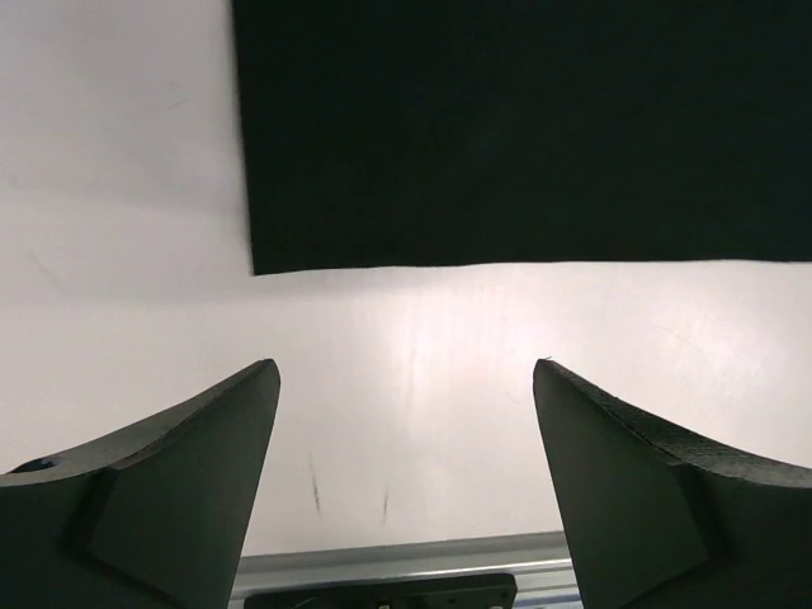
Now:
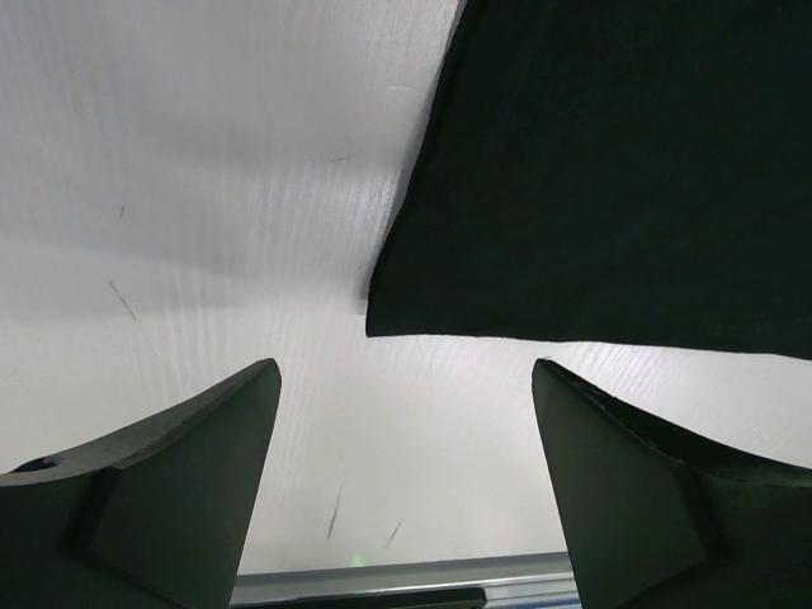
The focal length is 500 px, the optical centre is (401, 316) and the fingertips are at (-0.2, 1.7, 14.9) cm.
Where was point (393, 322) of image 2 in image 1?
[280, 261]
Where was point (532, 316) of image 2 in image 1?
[418, 240]
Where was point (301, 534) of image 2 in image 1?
[287, 512]
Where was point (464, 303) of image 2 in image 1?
[342, 233]
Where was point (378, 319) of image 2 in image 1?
[263, 257]
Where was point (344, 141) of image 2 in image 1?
[171, 88]
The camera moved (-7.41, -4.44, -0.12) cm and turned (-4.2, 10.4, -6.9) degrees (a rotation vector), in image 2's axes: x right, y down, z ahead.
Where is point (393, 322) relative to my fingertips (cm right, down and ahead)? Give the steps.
In image 1: (280, 261)
Lens distortion: small
Corrected for the turn = (280, 261) rotated by (4.2, -10.4, 6.9) degrees = (187, 198)
Parallax in x = 187 - 393 = -206 px
Pixels from centre = 187 - 401 = -214 px
Depth = (focal length * move right - pixels from centre * move ahead) / parallax = (500 * (-7.41) - (-214) * (-0.12)) / (-206) = (-3705 - 25.68) / (-206) = -3730.68 / (-206) = 18.1 cm
Right of the camera = (x - centre x) * depth / focal length = (393 - 401) * 18.1 / 500 = -0.3 cm
Down from the camera = (y - centre y) * depth / focal length = (322 - 316) * 18.1 / 500 = 0.2 cm
Offset = (right, down, depth) - fingertips = (-0.3, 0.2, 18.1) - (-0.2, 1.7, 14.9) = (-0.1, -1.5, 3.2) cm
Between the fingers? no
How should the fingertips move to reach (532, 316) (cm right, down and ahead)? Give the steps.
In image 1: (418, 240)
Lens distortion: small
Corrected for the turn = (418, 240) rotated by (4.2, -10.4, 6.9) degrees = (338, 198)
Parallax in x = 338 - 532 = -194 px
Pixels from centre = 338 - 401 = -63 px
Depth = (focal length * move right - pixels from centre * move ahead) / parallax = (500 * (-7.41) - (-63) * (-0.12)) / (-194) = (-3705 - 7.56) / (-194) = -3712.56 / (-194) = 19.1 cm
Right of the camera = (x - centre x) * depth / focal length = (532 - 401) * 19.1 / 500 = 5.0 cm
Down from the camera = (y - centre y) * depth / focal length = (316 - 316) * 19.1 / 500 = 0.0 cm
Offset = (right, down, depth) - fingertips = (5.0, 0.0, 19.1) - (-0.2, 1.7, 14.9) = (5.2, -1.7, 4.2) cm
Between the fingers? no
